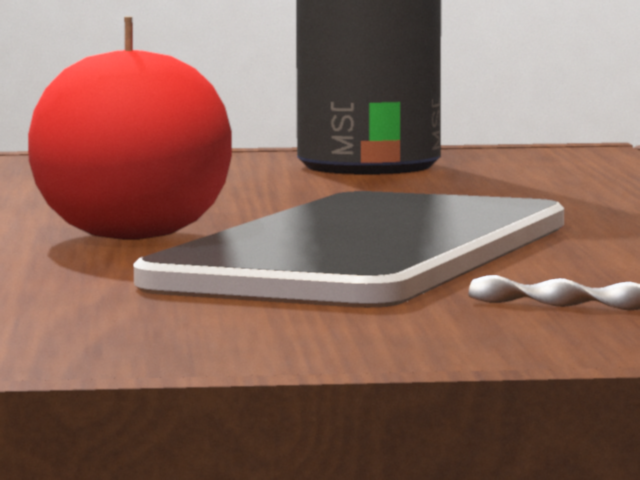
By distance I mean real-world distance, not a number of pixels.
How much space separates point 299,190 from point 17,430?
1.098 ft

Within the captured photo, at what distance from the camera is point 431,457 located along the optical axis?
0.529 metres

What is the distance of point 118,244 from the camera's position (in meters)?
0.726

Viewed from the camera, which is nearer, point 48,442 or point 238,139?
point 48,442

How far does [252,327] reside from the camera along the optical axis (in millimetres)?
593

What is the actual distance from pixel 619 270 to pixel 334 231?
8.1cm

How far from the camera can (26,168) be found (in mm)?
913

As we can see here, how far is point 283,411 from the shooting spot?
1.723ft

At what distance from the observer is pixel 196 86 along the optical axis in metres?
0.720

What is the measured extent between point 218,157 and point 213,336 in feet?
0.481

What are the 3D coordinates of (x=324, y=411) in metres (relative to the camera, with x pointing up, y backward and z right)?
(-0.037, -0.526, 0.001)

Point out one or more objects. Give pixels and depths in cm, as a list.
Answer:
- phone (351, 249): 66.0 cm

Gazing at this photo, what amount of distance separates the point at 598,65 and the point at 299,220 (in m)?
3.061

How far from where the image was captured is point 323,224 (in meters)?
0.707

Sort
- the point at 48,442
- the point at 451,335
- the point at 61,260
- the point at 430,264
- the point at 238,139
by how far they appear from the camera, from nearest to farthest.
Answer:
the point at 48,442 < the point at 451,335 < the point at 430,264 < the point at 61,260 < the point at 238,139

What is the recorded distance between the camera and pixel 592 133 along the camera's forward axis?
12.318ft

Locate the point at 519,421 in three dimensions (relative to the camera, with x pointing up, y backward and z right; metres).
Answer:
(-0.039, -0.530, 0.043)

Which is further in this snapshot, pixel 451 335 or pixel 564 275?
pixel 564 275
